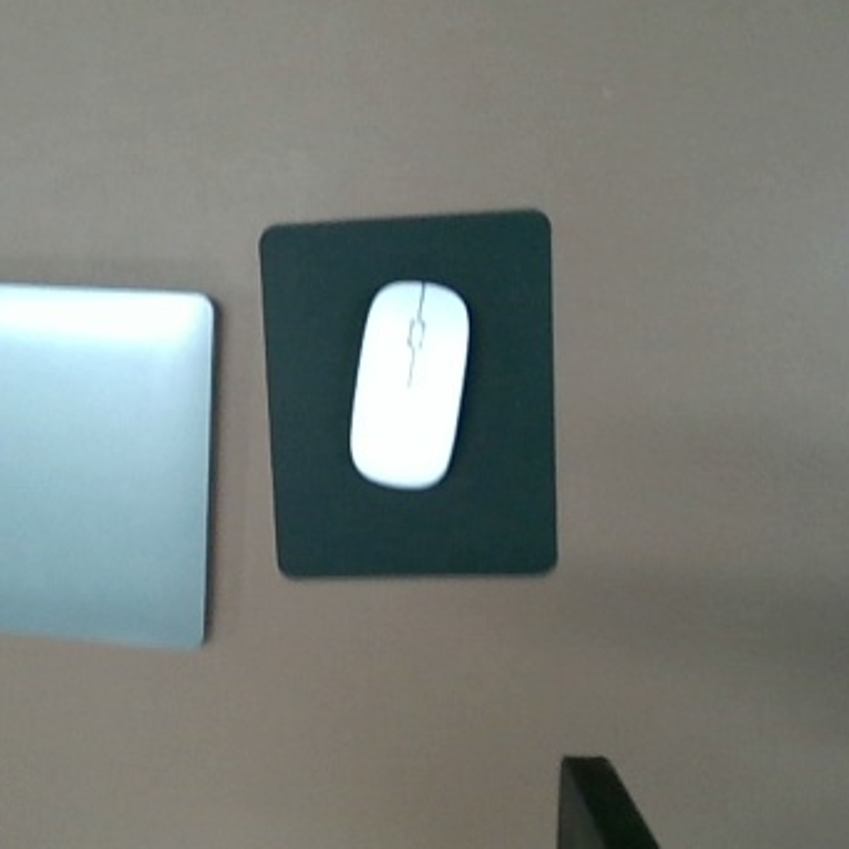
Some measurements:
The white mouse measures 58 millimetres across.
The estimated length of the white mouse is 117 millimetres.
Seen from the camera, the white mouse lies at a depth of 530 millimetres.
